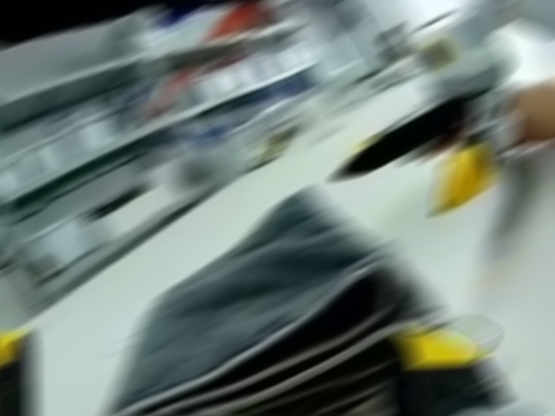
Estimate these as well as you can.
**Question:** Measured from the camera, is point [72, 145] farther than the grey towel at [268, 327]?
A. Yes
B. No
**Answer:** A

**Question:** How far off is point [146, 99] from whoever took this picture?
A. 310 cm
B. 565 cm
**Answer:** A

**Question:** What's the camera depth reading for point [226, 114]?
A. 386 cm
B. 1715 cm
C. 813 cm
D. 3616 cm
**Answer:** A

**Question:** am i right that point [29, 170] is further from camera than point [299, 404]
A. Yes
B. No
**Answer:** A

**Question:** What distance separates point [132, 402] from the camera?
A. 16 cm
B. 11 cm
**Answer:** A

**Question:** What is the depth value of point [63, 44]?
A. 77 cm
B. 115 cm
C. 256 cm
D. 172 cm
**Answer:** C

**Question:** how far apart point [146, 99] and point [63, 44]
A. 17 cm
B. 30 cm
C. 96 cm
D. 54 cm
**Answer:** C

